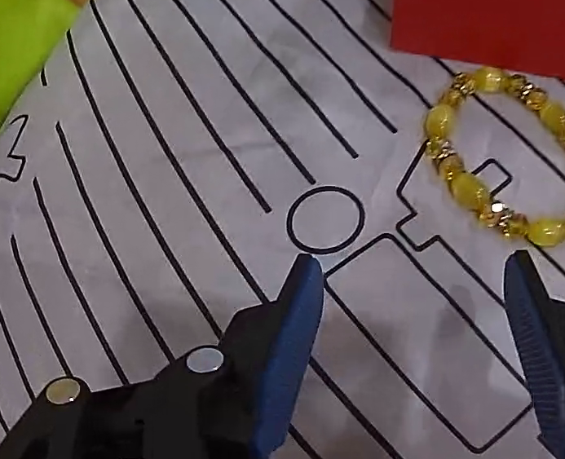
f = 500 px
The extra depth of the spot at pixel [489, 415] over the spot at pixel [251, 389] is 0.057 meters.
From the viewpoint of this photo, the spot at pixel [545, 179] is 0.165 meters away.
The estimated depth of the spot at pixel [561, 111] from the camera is 0.168 meters.
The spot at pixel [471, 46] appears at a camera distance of 0.180 meters.
